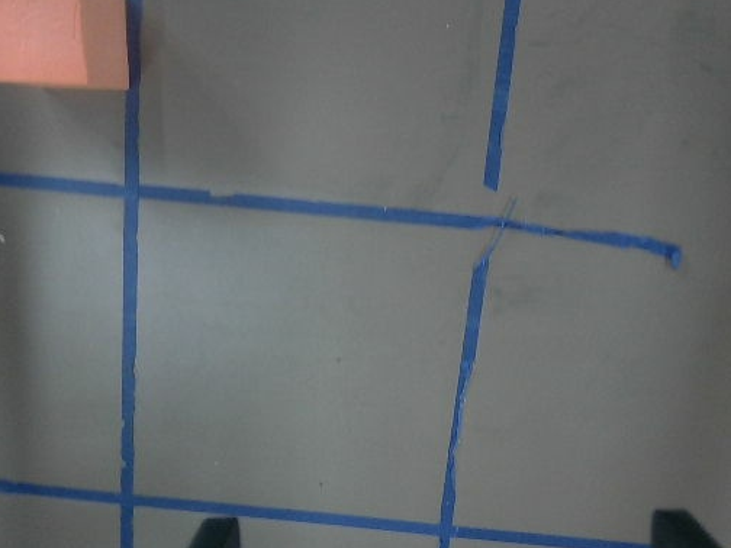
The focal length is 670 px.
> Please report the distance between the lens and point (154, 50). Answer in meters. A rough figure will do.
0.45m
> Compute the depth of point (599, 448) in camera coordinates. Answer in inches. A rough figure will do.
19in
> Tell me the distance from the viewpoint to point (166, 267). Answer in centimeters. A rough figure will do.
48cm
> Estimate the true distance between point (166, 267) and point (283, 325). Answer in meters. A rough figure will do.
0.09m
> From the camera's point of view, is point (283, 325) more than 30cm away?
yes
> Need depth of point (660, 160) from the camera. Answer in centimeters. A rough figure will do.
44cm
